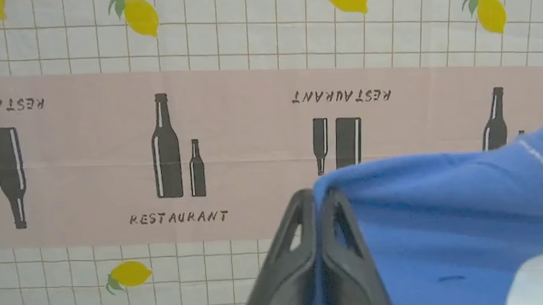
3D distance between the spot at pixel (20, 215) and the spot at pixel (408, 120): 0.700 m
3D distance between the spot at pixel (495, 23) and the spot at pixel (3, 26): 0.812 m
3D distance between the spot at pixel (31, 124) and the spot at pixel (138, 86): 0.194 m
